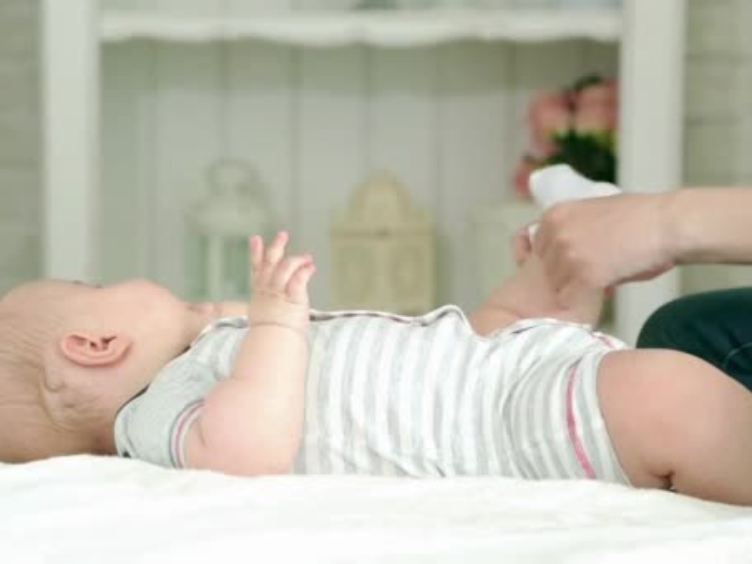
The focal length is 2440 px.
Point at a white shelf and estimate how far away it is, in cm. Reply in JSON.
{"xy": [366, 25], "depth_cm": 340.4}
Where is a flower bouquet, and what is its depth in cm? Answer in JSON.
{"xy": [573, 131], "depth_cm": 349.1}
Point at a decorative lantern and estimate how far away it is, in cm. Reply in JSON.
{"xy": [384, 251], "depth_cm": 358.0}
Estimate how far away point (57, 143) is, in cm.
338.6
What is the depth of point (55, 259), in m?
3.396
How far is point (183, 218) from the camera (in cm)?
371.5
